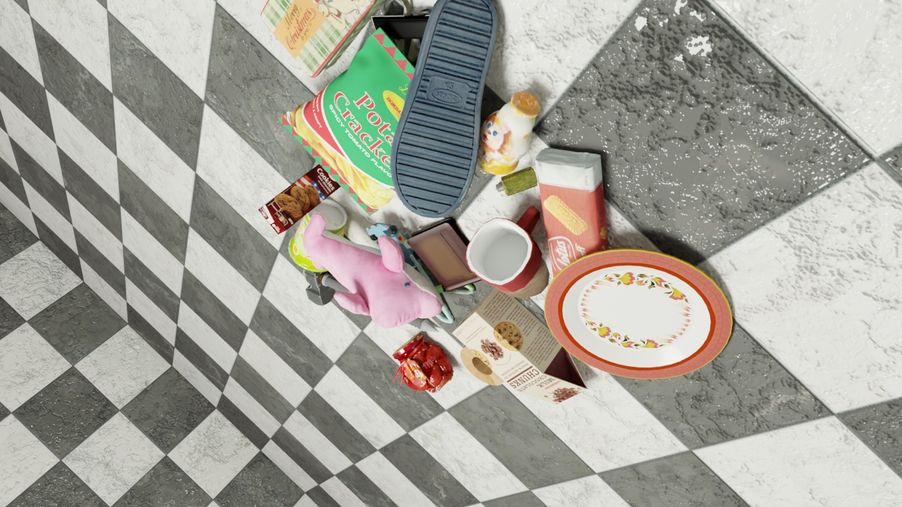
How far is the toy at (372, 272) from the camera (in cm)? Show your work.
Edges: (316, 212), (408, 324)
Real size ≈ 23.5 cm
Size in pixels = √((408 − 316)² + (324 − 212)²) = 145 px
Focal length ≈ 650 px
Distance = focal length × real size ÷ size in pixels = 650 × 23.5 ÷ 145 = 105.3 cm
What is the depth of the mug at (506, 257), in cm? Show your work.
Edges: (530, 206), (529, 297)
Real size ≈ 12.0 cm
Size in pixels = √((530 − 529)² + (297 − 206)²) = 91 px
Distance = focal length × real size ÷ size in pixels = 650 × 12.0 ÷ 91 = 85.7 cm
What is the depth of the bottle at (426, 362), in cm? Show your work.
Edges: (402, 346), (442, 387)
Real size ≈ 11.0 cm
Size in pixels = √((442 − 402)² + (387 − 346)²) = 57 px
Distance = focal length × real size ÷ size in pixels = 650 × 11.0 ÷ 57 = 125.4 cm
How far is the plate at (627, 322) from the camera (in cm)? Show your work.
Edges: (545, 314), (733, 314)
Real size ≈ 24.0 cm
Size in pixels = 733 − 545 = 188 px
Distance = focal length × real size ÷ size in pixels = 650 × 24.0 ÷ 188 = 83.0 cm
